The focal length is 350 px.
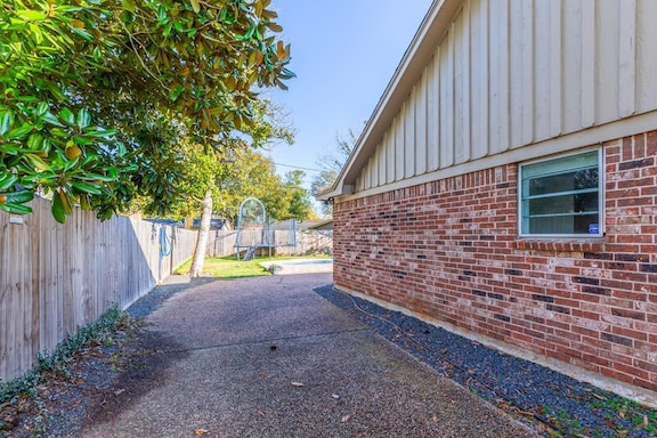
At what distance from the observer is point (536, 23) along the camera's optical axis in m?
4.05

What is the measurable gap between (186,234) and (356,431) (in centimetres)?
1686

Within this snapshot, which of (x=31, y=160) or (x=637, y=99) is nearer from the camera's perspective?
(x=31, y=160)

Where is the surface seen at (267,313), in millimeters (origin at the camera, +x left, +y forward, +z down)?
(1178, 6738, 1814)

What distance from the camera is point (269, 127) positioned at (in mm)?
10414

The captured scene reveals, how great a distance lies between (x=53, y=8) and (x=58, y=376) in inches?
132

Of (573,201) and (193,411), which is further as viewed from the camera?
(573,201)

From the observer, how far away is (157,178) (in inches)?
170

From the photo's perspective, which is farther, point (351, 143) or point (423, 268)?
point (351, 143)

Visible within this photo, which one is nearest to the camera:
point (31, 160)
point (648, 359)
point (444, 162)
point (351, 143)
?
point (31, 160)

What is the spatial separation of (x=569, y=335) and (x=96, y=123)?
215 inches

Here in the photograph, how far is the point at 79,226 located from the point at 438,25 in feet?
19.2

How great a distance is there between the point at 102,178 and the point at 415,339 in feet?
14.1

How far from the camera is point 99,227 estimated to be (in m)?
5.32

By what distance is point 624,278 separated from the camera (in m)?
3.23

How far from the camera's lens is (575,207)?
12.3 feet

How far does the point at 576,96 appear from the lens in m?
3.63

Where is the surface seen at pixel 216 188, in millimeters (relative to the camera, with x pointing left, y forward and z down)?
(3726, 11604, -996)

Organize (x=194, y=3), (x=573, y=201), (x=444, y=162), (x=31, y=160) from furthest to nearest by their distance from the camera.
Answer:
(x=444, y=162) → (x=573, y=201) → (x=194, y=3) → (x=31, y=160)

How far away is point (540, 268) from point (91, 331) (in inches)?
220

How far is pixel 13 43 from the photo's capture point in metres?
2.13

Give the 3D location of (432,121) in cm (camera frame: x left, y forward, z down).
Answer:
(-166, 566, -155)

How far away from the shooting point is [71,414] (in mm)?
2916
